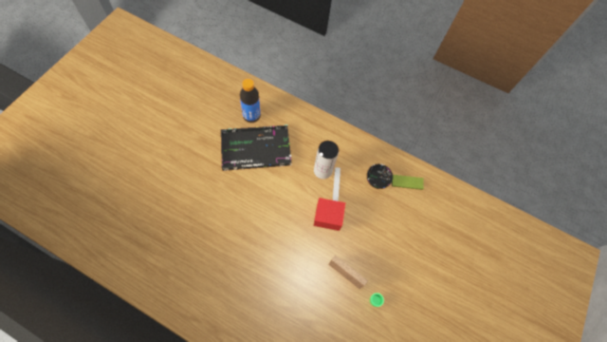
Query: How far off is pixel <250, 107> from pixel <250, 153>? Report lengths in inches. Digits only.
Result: 5.0
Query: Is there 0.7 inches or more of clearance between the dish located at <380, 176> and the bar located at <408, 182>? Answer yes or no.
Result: No
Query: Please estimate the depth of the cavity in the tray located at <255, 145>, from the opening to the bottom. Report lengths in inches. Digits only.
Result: 0.5
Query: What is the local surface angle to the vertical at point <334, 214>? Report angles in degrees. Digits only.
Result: 90
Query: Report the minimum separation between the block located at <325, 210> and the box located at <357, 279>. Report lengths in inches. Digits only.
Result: 3.1
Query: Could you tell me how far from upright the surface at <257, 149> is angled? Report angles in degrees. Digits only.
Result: 90
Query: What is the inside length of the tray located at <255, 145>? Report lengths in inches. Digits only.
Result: 7.3
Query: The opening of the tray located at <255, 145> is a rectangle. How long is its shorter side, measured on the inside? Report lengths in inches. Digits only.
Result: 4.5
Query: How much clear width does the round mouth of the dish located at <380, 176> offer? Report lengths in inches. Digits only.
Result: 2.7
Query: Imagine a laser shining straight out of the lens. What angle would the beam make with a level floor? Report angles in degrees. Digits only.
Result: 65
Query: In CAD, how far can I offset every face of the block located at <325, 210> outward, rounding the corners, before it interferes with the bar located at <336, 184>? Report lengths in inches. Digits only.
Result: 0.4
